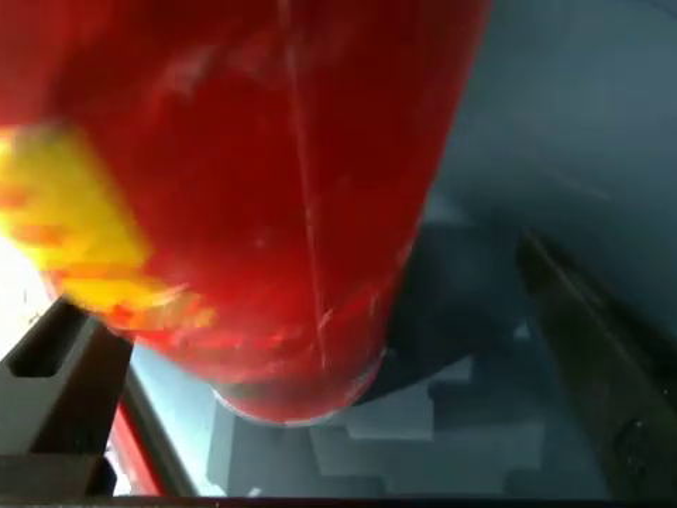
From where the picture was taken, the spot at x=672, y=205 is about 18.2 cm away.
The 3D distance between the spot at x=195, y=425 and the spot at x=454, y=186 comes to 13.1 cm.
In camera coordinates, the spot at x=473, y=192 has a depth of 18.7 cm.
